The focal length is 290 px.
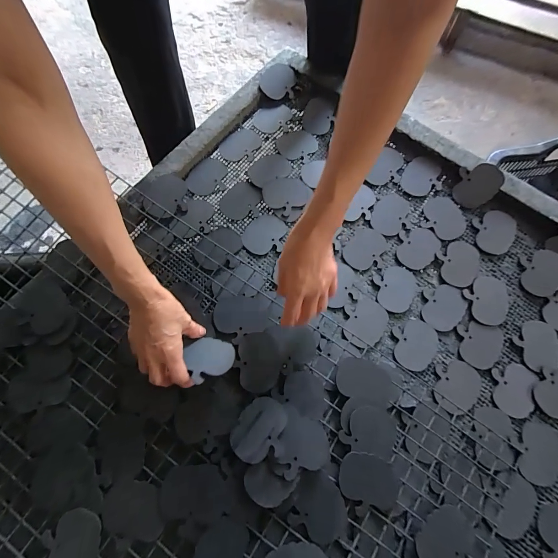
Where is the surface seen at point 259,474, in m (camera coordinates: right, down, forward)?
(-0.025, 0.241, 0.358)

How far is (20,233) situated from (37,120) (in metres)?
0.312

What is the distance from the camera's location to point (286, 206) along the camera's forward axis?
51.0cm

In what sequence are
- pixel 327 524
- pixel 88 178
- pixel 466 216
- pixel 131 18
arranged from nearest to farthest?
pixel 88 178 → pixel 327 524 → pixel 131 18 → pixel 466 216

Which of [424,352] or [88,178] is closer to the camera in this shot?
[88,178]

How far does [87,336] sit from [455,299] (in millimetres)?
572

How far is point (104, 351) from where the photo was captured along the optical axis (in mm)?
408

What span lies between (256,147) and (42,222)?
14.82 inches

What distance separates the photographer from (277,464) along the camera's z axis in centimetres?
35.9

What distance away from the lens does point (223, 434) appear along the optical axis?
38.0 centimetres

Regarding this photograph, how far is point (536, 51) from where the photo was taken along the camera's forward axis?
2.954 ft

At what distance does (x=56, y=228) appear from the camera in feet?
1.436

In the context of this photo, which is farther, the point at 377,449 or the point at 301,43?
the point at 301,43

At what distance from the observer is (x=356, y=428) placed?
391 millimetres

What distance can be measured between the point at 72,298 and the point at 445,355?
1.882 ft

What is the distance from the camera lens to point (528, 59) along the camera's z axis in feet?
3.000

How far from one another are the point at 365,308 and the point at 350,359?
0.300 ft

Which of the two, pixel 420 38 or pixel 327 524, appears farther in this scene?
pixel 327 524

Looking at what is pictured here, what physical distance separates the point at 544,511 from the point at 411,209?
18.14 inches

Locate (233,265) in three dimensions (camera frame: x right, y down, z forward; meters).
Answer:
(-0.075, -0.022, 0.468)

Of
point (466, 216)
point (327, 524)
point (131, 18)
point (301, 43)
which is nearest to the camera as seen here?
point (327, 524)

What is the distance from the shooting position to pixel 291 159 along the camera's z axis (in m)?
0.539

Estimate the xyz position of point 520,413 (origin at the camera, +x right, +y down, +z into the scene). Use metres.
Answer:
(0.346, 0.194, 0.434)
